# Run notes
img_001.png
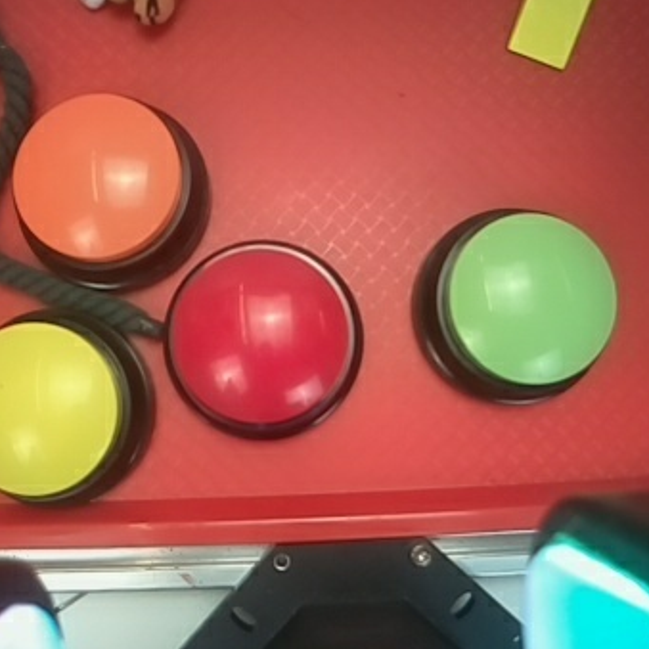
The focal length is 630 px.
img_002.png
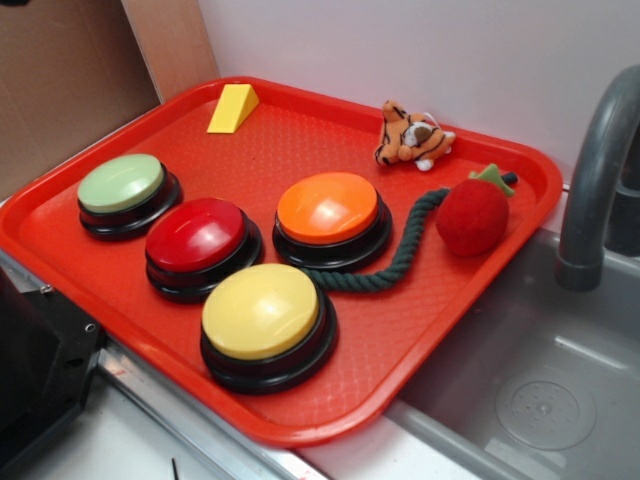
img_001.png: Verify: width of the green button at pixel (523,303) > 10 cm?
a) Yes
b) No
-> b
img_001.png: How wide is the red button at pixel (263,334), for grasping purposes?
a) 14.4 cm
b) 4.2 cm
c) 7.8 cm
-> c
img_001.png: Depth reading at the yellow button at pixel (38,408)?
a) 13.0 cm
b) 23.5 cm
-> b
